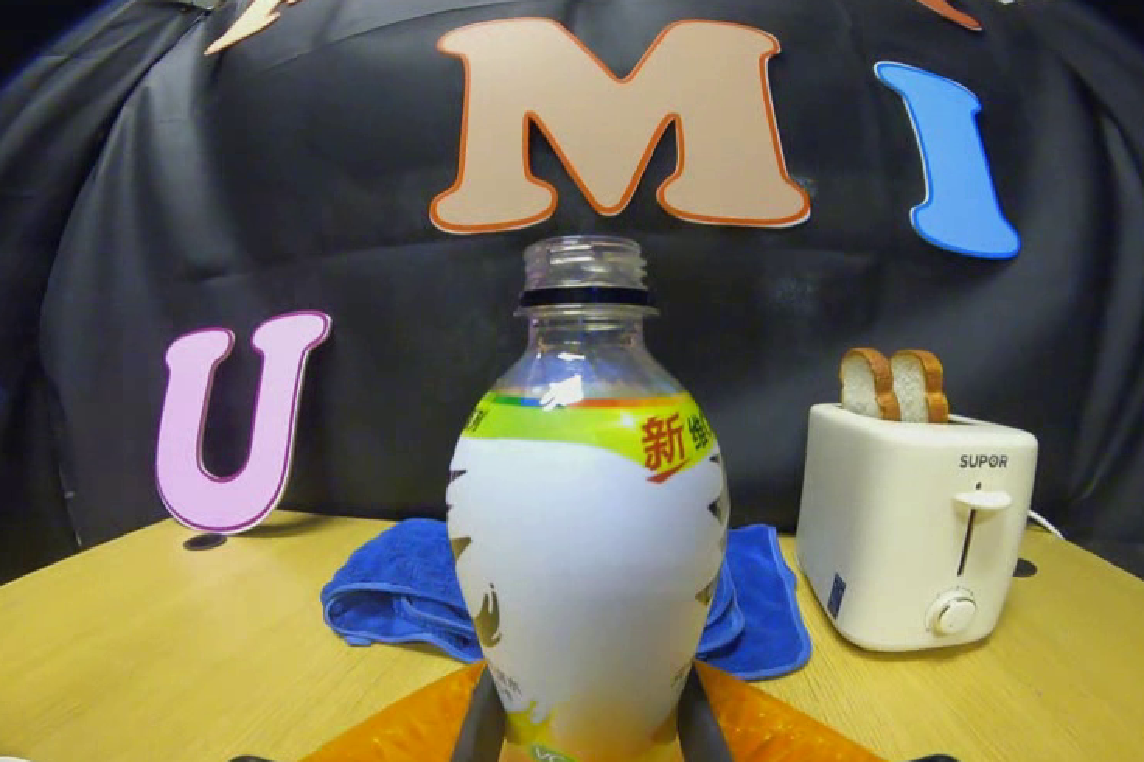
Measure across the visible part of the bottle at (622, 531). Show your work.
Real span ≈ 5.1 cm
Edge pixels: (457, 566), (727, 510)
Apparent span = √((727 - 457)² + (566 - 510)²) = 276 px
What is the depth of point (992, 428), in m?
0.240
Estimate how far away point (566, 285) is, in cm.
8.8
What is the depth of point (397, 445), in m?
0.520
